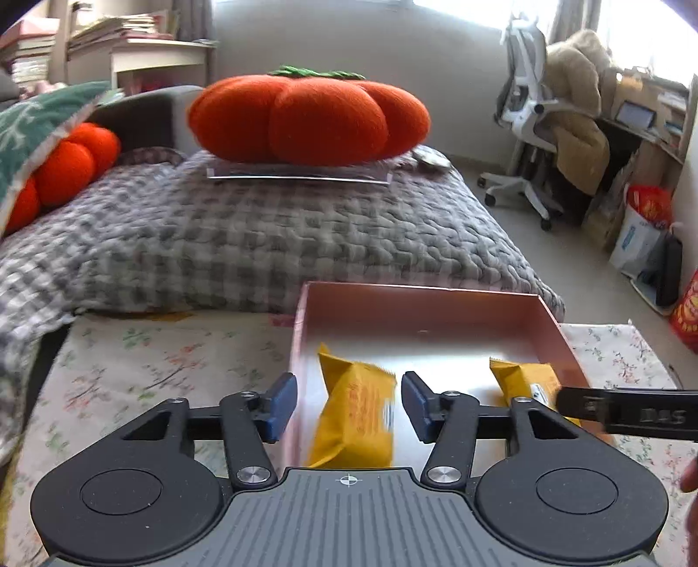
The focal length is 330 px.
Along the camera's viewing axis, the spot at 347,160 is 36.7cm out.
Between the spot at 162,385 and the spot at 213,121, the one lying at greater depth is the spot at 213,121.
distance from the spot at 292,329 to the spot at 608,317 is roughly 123.7cm
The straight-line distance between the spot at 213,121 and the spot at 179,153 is 27.8cm.
